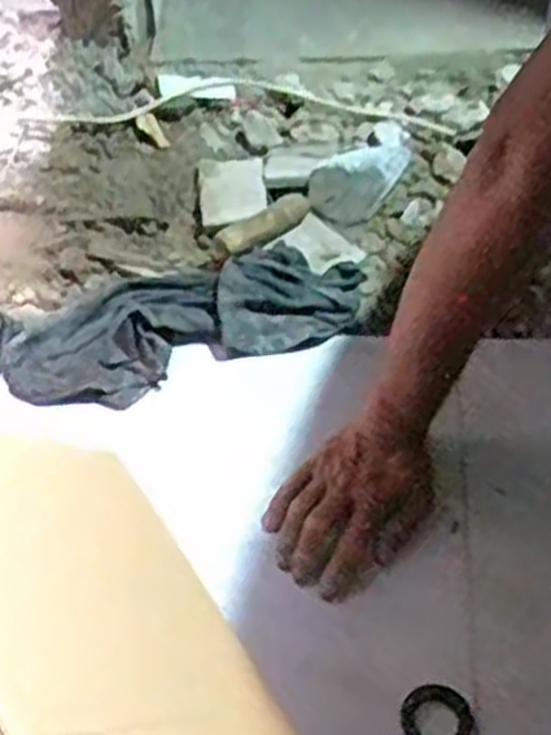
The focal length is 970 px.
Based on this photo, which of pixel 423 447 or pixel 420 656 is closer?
pixel 420 656

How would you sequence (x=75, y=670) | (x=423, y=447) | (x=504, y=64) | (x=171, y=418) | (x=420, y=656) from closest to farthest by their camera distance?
(x=75, y=670), (x=420, y=656), (x=423, y=447), (x=171, y=418), (x=504, y=64)

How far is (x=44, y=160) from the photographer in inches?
45.19

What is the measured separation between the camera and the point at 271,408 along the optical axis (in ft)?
3.055

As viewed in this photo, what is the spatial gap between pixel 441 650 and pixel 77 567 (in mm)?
313

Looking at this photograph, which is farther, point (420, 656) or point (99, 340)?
point (99, 340)

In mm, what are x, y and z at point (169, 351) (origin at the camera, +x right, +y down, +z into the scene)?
(-103, -15, 941)

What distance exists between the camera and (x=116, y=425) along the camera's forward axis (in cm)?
90.9

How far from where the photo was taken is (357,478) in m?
0.820

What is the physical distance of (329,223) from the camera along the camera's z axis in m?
1.085

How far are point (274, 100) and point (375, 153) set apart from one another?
152 mm

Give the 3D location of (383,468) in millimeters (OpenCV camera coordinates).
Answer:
(90, 86, 824)

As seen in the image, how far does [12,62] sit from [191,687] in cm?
95.3

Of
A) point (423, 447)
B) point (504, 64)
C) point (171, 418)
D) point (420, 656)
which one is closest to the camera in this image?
point (420, 656)

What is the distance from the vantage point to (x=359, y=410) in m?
0.838

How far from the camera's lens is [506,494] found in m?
0.844

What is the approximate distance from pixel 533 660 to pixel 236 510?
0.953ft

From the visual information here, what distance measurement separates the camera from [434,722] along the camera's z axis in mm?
729

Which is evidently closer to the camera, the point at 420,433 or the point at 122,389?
the point at 420,433

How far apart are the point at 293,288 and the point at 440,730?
1.476 ft

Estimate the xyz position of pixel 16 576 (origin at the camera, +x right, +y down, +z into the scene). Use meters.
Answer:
(-0.162, 0.131, 0.590)

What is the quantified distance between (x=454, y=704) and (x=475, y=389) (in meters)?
0.322

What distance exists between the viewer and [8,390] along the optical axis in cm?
92.2
